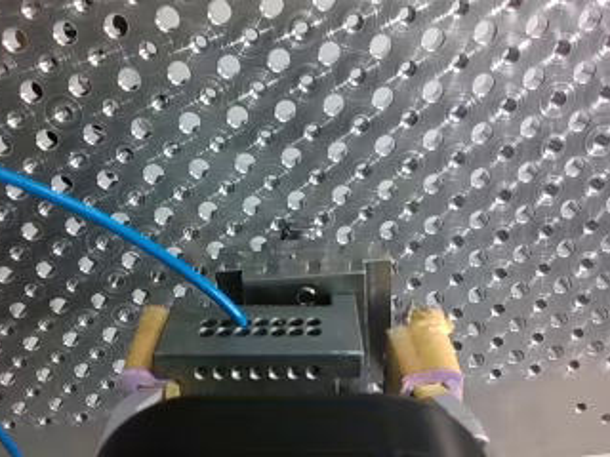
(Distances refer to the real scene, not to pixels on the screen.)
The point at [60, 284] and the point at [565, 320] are 26.1cm apart.
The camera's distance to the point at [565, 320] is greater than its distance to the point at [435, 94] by 5.4cm.
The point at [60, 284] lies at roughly 28.3cm from the camera.
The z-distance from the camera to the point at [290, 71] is 24.5cm.
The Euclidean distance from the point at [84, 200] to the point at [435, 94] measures 16.5cm.
